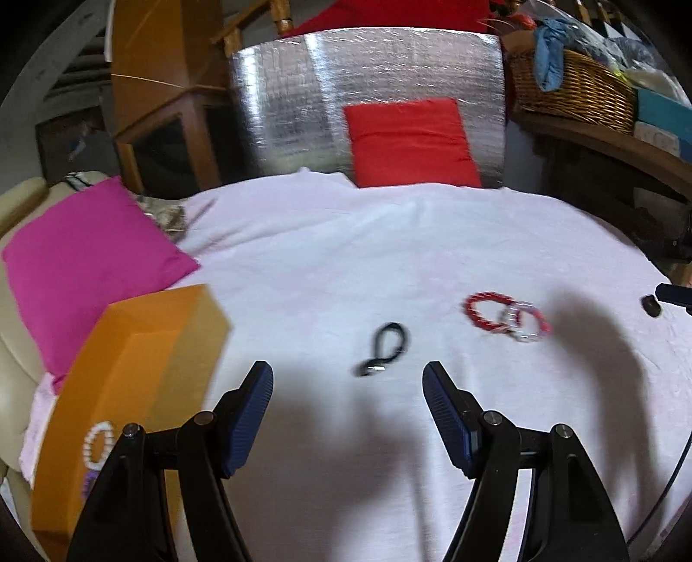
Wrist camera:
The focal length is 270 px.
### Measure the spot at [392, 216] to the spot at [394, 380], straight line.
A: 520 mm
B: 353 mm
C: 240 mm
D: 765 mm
B: 353 mm

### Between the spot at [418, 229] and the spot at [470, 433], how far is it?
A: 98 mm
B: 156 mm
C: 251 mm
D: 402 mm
D: 402 mm

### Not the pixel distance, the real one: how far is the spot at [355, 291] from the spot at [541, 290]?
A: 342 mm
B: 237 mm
B: 237 mm

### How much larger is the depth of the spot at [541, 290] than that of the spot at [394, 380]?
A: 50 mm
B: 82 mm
A: 50 mm

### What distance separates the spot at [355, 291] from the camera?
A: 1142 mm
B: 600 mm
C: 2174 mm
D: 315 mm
D: 315 mm

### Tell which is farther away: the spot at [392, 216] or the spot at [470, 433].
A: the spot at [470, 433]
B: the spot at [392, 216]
B: the spot at [392, 216]

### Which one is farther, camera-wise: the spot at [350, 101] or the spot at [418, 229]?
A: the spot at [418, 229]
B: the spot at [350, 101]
B: the spot at [350, 101]

